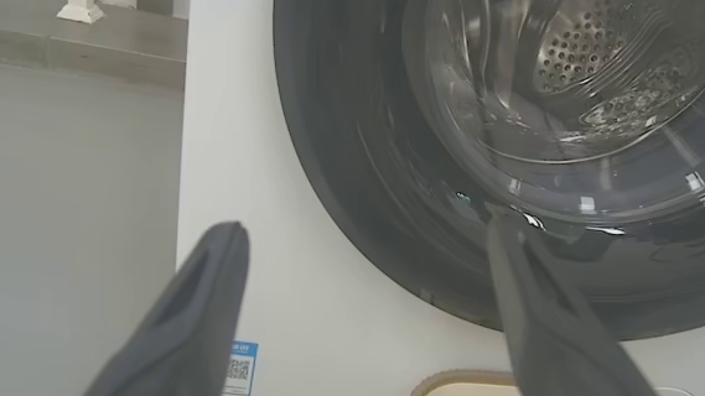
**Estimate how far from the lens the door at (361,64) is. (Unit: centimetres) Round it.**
40

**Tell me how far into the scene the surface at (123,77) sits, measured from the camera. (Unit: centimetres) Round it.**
123

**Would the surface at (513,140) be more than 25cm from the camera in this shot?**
yes

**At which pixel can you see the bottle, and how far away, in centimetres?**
bottle not found

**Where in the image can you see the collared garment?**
not in the image

